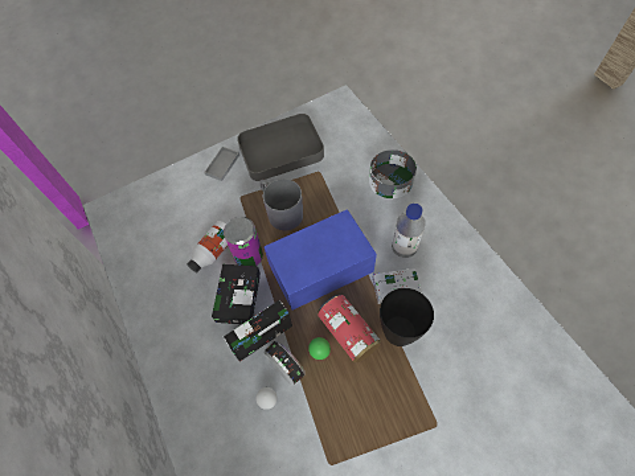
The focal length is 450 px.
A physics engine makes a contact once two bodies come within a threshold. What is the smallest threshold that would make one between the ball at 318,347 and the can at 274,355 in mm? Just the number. 32
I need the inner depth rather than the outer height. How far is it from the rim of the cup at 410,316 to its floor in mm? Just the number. 107
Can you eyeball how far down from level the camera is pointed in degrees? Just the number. 61
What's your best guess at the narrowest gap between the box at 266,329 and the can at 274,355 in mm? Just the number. 20
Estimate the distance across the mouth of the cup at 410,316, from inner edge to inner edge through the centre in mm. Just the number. 92
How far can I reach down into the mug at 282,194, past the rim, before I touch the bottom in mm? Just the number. 85
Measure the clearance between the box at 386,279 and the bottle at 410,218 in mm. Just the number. 37
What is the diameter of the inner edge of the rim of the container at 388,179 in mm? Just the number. 102
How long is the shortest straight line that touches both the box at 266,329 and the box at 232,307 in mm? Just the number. 16
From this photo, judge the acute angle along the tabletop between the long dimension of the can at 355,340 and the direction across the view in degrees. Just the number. 54
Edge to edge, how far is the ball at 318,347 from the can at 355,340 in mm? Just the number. 15
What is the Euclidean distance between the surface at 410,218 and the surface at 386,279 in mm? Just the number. 143
